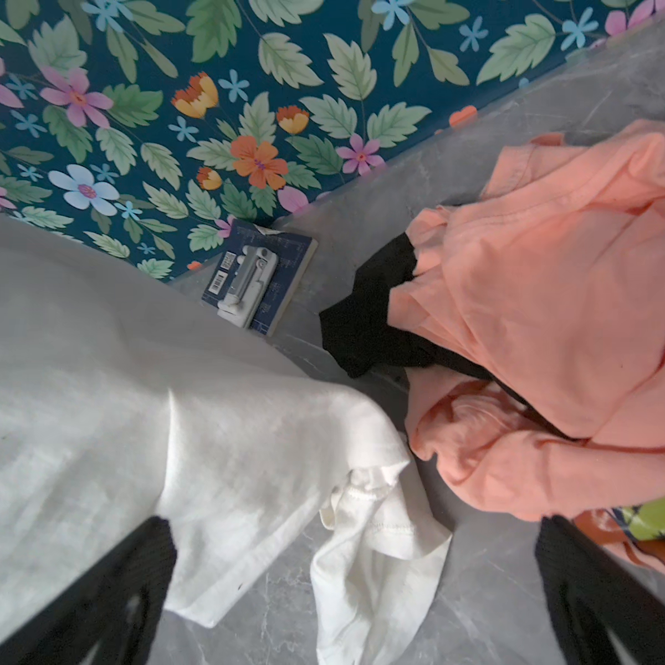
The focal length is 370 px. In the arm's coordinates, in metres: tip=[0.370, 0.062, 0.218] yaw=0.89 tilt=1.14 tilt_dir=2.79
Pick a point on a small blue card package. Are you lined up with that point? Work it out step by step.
Small blue card package: pixel (279, 285)
Spot straight below the gripper: (531, 556)
Error right in the image ≈ -0.226 m
Error up in the image ≈ 0.283 m
Image right, in the arm's axes = (cos(yaw), sin(yaw)) = (cos(0.89), sin(0.89)) = (0.629, 0.777)
Image up, in the arm's axes = (-sin(yaw), cos(yaw)) = (-0.777, 0.629)
Move = error right * image right + error up * image up = -0.226 * (0.629, 0.777) + 0.283 * (-0.777, 0.629) = (-0.362, 0.002) m
Target = tip + move = (0.370, 0.062) + (-0.362, 0.002) = (0.008, 0.064) m
Length of the move = sqrt((-0.362)^2 + 0.002^2) = 0.362 m
Lined up (within 0.02 m)? 0.362 >= 0.02, so no
